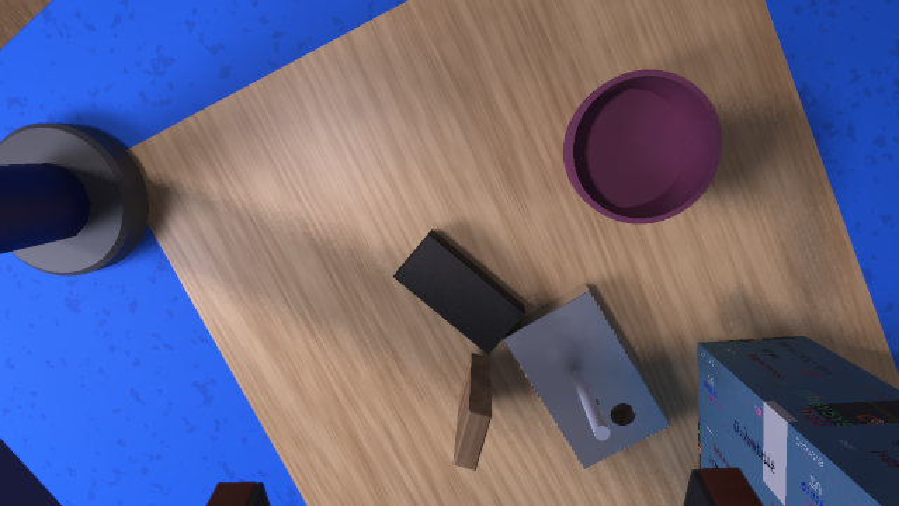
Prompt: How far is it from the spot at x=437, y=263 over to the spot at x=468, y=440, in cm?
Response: ~9.7 centimeters

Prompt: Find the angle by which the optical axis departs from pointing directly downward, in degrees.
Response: ~11°

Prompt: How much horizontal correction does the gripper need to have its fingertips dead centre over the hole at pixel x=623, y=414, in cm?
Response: ~11.6 centimeters

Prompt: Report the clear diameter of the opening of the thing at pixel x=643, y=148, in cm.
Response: ~7.1 centimeters

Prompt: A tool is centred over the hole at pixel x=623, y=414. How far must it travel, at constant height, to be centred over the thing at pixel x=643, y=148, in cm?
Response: ~15.4 centimeters

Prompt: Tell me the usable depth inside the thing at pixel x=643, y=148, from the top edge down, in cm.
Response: ~3.2 centimeters

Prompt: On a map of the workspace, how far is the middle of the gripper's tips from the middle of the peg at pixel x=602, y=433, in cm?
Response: ~8.0 centimeters

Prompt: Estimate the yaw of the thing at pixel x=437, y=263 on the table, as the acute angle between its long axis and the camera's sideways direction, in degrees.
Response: ~40°

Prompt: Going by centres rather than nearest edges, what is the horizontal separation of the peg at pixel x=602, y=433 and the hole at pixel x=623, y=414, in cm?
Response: ~3.7 centimeters

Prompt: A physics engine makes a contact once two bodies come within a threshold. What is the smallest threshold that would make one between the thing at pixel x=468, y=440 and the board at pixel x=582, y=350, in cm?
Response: ~1.5 centimeters

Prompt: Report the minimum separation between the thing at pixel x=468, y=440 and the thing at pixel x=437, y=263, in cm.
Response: ~0.8 centimeters

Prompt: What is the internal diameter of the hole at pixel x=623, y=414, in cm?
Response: ~1.4 centimeters

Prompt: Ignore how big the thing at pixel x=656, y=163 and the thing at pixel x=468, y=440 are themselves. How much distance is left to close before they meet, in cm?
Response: ~10.9 centimeters

